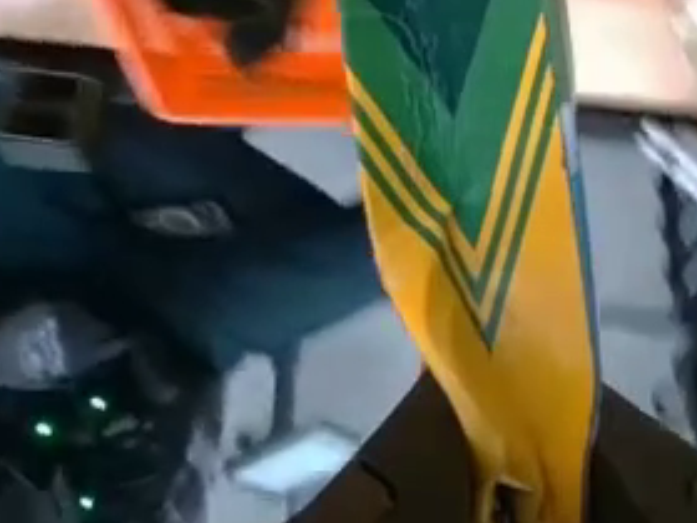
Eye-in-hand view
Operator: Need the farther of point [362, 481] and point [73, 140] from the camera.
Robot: Point [73, 140]
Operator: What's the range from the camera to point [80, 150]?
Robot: 16.9 inches
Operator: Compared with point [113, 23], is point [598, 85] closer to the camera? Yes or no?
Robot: No
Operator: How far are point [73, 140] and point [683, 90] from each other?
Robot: 12.2 inches
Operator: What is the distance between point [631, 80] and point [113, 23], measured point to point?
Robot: 9.6 inches
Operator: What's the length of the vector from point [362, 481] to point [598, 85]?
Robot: 14.6 inches
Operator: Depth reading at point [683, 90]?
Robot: 15.4 inches
